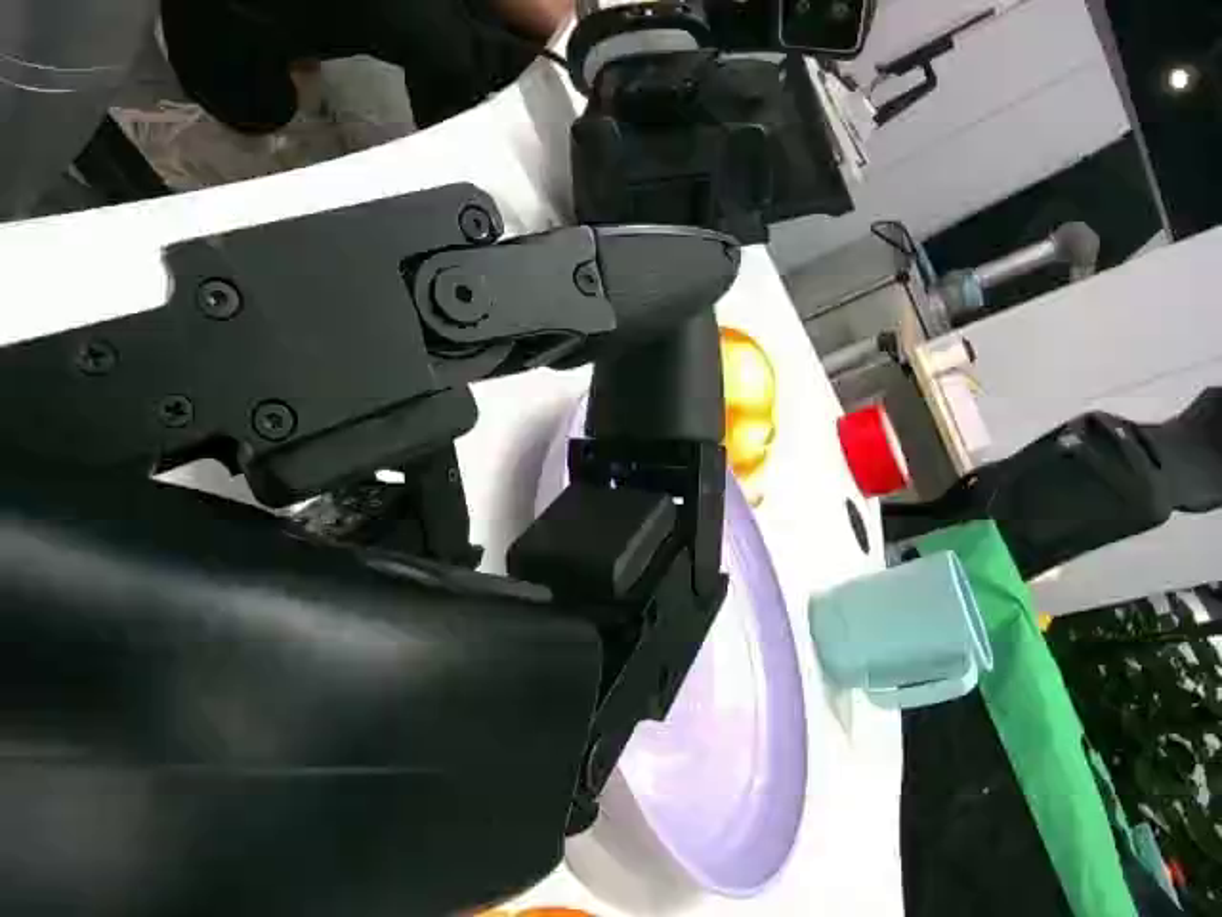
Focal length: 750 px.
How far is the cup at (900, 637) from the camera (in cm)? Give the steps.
True size ~ 8.4 cm
Edge pixels: (878, 573), (924, 705)
Size in pixels = sqrt((924 - 878)**2 + (705 - 573)**2) = 140 px
Depth = focal length * true size / size in pixels = 750 * 8.4 / 140 = 45.0 cm
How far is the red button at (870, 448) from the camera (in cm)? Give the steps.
True size ~ 9.2 cm
Edge pixels: (856, 410), (888, 493)
Size in pixels = sqrt((888 - 856)**2 + (493 - 410)**2) = 89 px
Depth = focal length * true size / size in pixels = 750 * 9.2 / 89 = 77.5 cm
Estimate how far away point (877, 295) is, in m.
1.813
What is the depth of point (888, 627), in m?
0.460
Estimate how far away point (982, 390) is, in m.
1.859
